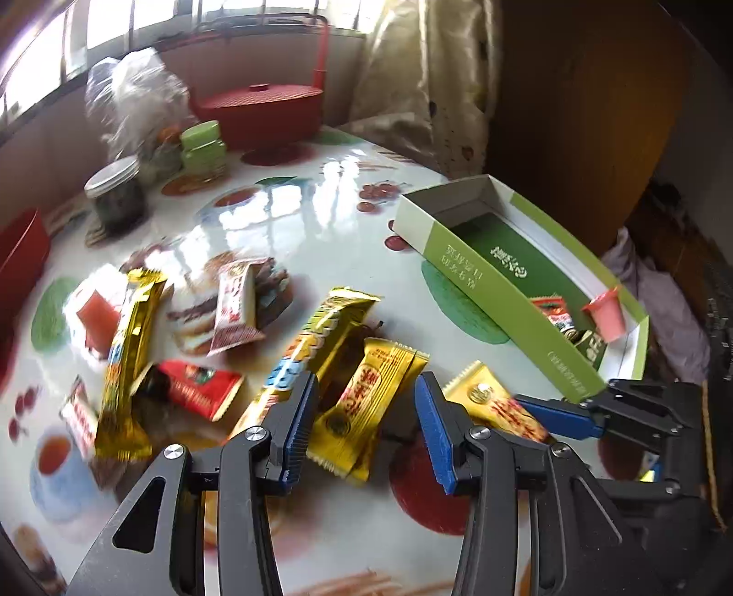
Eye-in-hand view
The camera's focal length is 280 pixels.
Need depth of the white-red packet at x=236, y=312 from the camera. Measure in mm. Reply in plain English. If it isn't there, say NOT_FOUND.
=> 150 millimeters or so.
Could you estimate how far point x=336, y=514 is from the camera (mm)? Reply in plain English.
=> 109 millimeters or so.
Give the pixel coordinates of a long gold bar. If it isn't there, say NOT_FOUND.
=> x=321, y=339
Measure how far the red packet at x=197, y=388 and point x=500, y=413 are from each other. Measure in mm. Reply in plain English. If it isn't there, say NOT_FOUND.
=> approx 157 millimeters
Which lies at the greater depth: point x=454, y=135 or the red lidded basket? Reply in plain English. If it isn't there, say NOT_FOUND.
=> Point x=454, y=135, by depth.
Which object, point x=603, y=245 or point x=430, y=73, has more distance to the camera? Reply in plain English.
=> It's point x=603, y=245.
